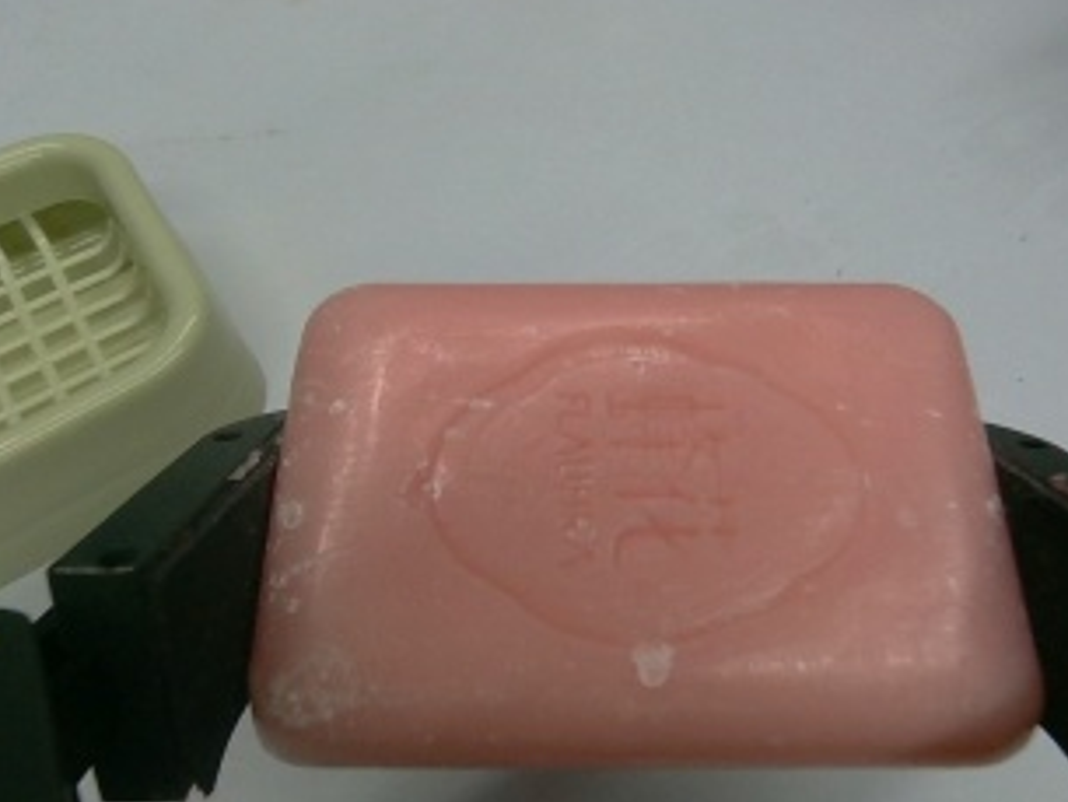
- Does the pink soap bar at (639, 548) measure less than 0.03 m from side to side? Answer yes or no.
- no
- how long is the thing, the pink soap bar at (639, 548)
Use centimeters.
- Roughly 7.1 cm.
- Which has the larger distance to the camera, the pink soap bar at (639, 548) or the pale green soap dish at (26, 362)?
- Probably the pale green soap dish.
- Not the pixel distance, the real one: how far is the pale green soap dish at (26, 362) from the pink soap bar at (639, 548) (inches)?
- Straight line: 6.1 in.
